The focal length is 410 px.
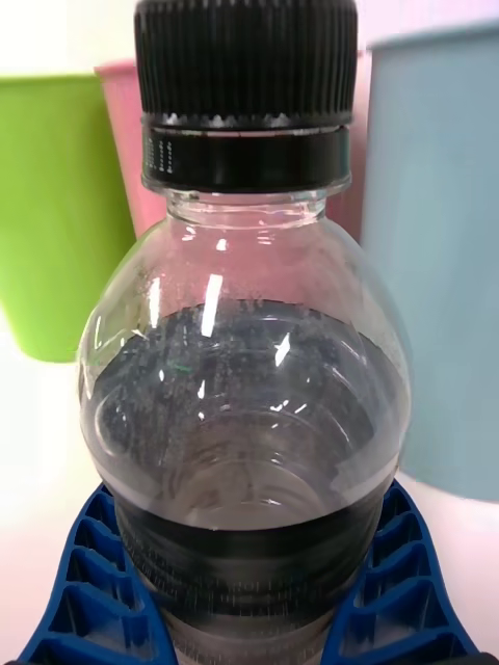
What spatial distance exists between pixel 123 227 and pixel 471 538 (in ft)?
1.06

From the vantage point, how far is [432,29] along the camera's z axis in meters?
0.14

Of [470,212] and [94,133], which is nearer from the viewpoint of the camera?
[470,212]

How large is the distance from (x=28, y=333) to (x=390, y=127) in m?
0.33

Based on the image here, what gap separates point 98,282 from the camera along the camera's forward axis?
34.4 cm

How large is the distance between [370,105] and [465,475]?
19.9 cm

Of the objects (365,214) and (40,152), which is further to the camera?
(40,152)

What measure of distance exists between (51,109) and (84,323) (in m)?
0.17

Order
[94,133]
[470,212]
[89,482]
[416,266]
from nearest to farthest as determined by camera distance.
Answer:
[470,212], [416,266], [89,482], [94,133]

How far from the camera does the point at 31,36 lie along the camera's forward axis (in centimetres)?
39.4

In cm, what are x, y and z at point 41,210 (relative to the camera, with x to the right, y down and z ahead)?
(-15.1, -9.3, 30.1)

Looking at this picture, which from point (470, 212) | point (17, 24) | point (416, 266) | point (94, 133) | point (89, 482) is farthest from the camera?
point (17, 24)

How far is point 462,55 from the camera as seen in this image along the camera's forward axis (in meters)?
0.14

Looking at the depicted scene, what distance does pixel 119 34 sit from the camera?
362 millimetres

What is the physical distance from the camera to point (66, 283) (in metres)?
0.33

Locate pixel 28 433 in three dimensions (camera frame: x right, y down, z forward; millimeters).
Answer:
(-156, 71, 292)

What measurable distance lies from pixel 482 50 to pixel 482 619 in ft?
0.74

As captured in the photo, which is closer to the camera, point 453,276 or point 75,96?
point 453,276

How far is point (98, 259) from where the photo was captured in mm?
337

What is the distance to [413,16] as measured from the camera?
0.28 metres

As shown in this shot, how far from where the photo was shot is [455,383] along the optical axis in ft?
0.66

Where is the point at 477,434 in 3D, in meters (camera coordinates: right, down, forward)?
(0.119, 0.051, 0.208)

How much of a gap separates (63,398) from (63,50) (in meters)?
0.33
